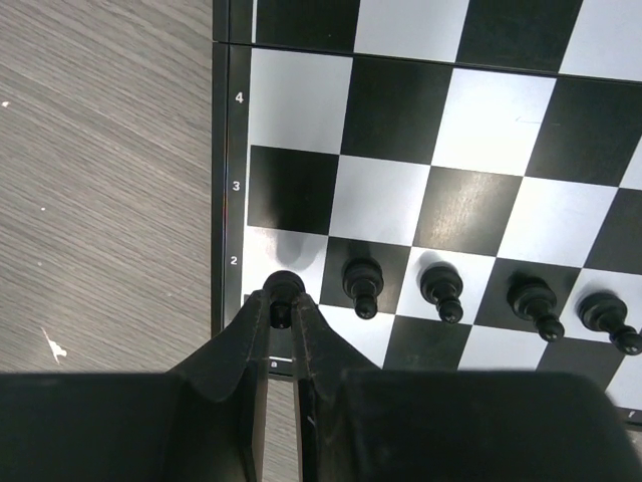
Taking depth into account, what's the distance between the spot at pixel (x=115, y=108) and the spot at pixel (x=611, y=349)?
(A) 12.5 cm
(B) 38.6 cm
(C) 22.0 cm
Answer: (C)
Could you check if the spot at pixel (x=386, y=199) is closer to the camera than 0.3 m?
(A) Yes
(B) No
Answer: (A)
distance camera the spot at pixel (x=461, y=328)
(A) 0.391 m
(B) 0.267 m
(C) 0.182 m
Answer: (C)
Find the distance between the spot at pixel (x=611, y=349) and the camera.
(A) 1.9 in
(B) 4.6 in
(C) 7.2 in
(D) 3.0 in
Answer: (C)
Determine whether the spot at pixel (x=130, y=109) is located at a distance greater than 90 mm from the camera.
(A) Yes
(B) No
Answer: (A)
